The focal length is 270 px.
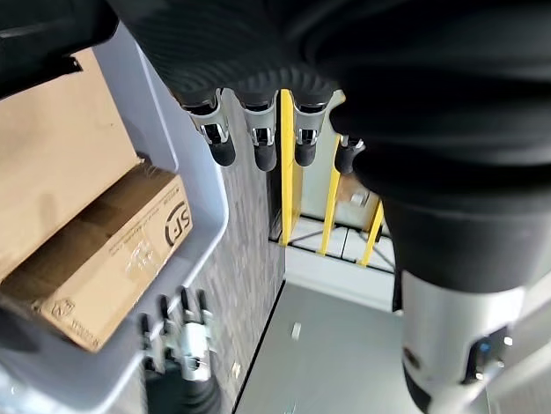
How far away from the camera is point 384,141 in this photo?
0.192 ft

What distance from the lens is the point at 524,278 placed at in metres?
0.06

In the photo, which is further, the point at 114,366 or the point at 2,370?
the point at 114,366

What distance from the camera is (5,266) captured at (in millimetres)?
297

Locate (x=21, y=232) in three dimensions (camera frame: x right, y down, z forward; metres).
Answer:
(-0.280, 0.028, 0.307)

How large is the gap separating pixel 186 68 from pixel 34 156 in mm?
329

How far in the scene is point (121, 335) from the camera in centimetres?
42.6

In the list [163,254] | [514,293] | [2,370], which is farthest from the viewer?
[163,254]

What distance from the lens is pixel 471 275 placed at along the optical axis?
57 millimetres

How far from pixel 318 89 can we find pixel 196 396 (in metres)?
0.31

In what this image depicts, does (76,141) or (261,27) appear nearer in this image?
(261,27)

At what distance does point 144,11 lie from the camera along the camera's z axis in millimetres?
67

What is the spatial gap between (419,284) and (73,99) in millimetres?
413

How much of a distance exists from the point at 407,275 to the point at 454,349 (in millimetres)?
21

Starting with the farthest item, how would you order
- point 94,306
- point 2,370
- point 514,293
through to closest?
point 94,306, point 2,370, point 514,293

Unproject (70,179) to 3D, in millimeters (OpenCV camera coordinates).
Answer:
(-255, -34, 350)

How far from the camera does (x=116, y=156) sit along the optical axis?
1.340ft

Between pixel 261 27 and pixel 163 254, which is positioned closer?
pixel 261 27

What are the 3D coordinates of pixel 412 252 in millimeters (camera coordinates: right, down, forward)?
(32, 11, 64)

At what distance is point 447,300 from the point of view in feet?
0.20

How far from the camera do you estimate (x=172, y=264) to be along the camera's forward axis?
20.16 inches

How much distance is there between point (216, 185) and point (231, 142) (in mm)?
361

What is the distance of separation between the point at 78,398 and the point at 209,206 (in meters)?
0.35
